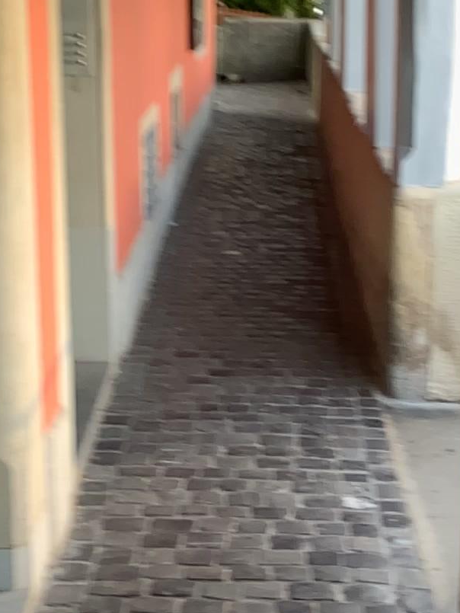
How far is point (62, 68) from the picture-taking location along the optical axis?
13.2 ft

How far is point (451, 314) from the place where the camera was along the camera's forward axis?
413cm

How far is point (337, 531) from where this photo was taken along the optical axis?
328 cm

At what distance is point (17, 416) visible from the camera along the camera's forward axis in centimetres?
295

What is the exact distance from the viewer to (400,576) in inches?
119

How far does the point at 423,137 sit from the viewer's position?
397 cm

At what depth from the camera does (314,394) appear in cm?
432

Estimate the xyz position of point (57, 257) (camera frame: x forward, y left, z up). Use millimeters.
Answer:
(3818, 546, 157)

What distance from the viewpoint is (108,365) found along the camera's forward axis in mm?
4482

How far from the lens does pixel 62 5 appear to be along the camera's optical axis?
13.2ft
